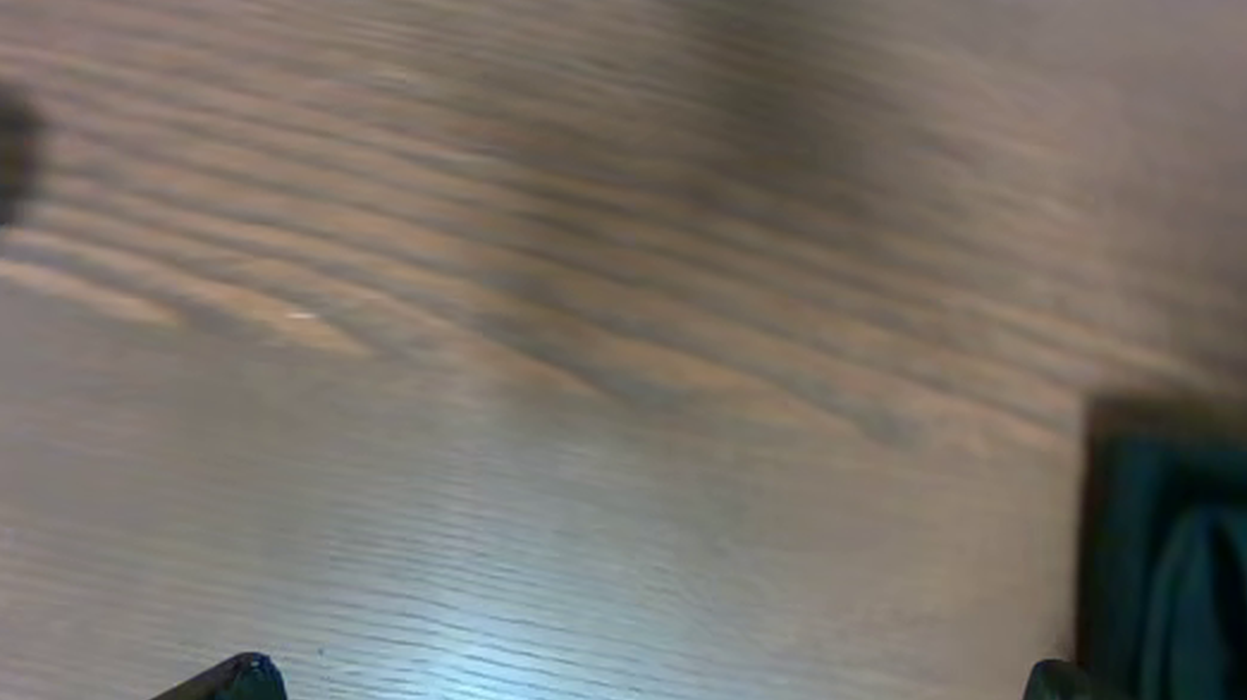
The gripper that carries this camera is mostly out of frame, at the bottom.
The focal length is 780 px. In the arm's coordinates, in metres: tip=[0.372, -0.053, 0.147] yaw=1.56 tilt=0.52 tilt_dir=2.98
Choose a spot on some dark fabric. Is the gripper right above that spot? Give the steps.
Dark fabric: at (1200, 636)
Going straight down, the gripper lands at: (598, 556)
Gap right in the image ≈ 0.186 m
Gap up in the image ≈ -0.023 m
Image right, in the arm's axes = (cos(yaw), sin(yaw)) = (cos(1.56), sin(1.56)) = (0.011, 1.000)
Image up, in the arm's axes = (-sin(yaw), cos(yaw)) = (-1.000, 0.011)
Move = gap right × image right + gap up × image up = 0.186 × (0.011, 1.000) + (-0.023) × (-1.000, 0.011) = (0.025, 0.186) m
Target = tip + move = (0.372, -0.053) + (0.025, 0.186) = (0.397, 0.133) m
Distance to move = √(0.025² + 0.186²) = 0.188 m
Lined up (within 0.02 m)? 0.188 ≥ 0.02, so no
